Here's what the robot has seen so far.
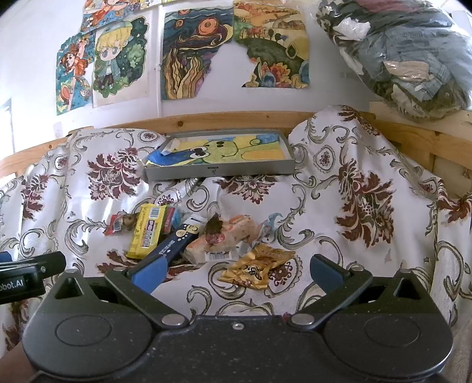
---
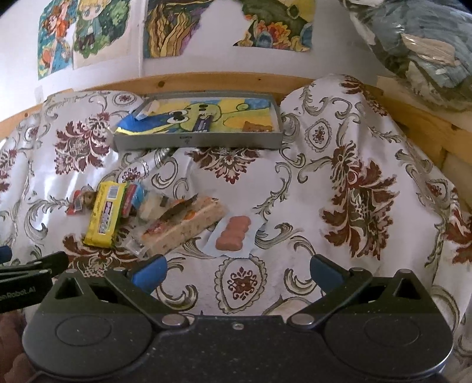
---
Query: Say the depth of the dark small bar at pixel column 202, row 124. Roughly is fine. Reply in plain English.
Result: It's about 45 cm away.
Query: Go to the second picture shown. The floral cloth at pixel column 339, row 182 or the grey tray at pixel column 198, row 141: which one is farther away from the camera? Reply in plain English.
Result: My answer is the grey tray.
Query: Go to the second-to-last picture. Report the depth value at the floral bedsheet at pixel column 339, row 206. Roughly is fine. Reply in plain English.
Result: Its depth is about 37 cm.
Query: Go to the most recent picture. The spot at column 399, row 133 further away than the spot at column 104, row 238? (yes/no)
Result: yes
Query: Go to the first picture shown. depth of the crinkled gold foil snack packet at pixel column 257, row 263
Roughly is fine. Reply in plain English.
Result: Depth: 29 cm.
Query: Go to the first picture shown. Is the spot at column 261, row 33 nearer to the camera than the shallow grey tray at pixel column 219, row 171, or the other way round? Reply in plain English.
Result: The closer one is the shallow grey tray at pixel column 219, row 171.
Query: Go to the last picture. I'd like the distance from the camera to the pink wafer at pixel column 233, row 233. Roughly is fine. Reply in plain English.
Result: 29 cm or so.
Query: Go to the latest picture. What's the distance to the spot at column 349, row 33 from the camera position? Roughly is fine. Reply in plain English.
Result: The spot at column 349, row 33 sits about 48 cm away.
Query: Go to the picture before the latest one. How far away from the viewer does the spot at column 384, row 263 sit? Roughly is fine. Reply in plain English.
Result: The camera is 24 cm from the spot at column 384, row 263.
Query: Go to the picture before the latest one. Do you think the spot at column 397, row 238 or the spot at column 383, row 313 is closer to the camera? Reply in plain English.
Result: The spot at column 383, row 313 is closest.
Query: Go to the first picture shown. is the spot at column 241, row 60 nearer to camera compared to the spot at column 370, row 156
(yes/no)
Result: no
